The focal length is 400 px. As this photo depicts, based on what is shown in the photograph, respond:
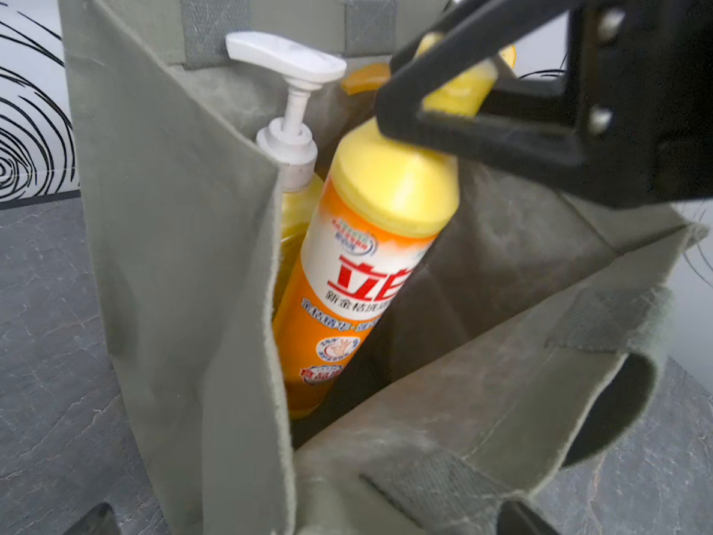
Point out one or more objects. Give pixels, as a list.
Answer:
- boxy grey-green fabric shopping bag [183,297]

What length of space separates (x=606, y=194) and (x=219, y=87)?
0.171 meters

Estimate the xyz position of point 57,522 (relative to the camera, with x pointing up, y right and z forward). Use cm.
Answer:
(-17.5, -21.9, 26.1)

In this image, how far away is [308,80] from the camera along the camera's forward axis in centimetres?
19.0

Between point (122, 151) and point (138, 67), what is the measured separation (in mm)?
46

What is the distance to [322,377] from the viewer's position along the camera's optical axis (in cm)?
24.8

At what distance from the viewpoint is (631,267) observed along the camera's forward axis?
205 mm

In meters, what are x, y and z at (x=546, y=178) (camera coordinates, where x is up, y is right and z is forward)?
(0.023, 0.052, 0.123)

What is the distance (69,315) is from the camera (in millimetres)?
361

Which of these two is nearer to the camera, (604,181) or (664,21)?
(664,21)

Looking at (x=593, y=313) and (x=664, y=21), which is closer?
(x=664, y=21)

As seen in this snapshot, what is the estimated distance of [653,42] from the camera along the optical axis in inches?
3.70

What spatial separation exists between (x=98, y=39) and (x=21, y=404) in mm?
305

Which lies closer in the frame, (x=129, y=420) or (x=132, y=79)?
(x=132, y=79)

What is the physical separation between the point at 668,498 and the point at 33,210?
76.2cm

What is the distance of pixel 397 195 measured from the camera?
0.152 metres

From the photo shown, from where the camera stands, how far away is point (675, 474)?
1.614 feet

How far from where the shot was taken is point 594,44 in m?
0.100
